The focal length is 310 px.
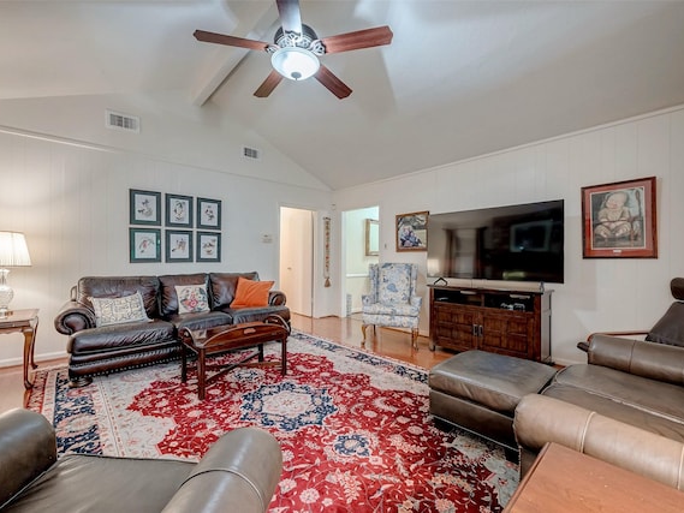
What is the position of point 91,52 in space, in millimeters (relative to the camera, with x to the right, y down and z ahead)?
(-2280, -1861, 2702)

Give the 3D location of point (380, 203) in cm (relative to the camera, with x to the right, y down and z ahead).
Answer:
(63, -90, 530)

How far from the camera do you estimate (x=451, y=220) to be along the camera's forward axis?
4043 mm

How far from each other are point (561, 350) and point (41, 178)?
236 inches

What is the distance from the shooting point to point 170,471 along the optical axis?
997mm

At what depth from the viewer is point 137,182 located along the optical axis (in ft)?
12.7

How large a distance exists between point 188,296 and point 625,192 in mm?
4779

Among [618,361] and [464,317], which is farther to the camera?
[464,317]

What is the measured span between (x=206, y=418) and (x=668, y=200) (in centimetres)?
425

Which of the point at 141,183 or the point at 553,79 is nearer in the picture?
the point at 553,79

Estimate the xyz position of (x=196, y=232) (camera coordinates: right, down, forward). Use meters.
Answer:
(-2.11, -0.35, 4.38)

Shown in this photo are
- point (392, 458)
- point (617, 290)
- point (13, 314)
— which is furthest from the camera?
point (617, 290)

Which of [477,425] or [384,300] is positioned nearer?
[477,425]

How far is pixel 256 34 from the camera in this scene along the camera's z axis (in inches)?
115

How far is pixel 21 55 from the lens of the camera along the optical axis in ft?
7.89

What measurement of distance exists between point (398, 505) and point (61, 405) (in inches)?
98.7

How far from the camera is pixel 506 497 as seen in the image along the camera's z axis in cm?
150

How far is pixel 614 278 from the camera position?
3.18m

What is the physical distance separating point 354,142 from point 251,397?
3580 millimetres

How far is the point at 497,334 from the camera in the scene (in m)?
3.47

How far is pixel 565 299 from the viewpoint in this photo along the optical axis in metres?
3.47

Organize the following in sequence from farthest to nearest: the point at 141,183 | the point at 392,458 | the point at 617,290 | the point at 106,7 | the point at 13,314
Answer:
the point at 141,183, the point at 617,290, the point at 13,314, the point at 106,7, the point at 392,458

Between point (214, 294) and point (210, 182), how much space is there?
1.70 m
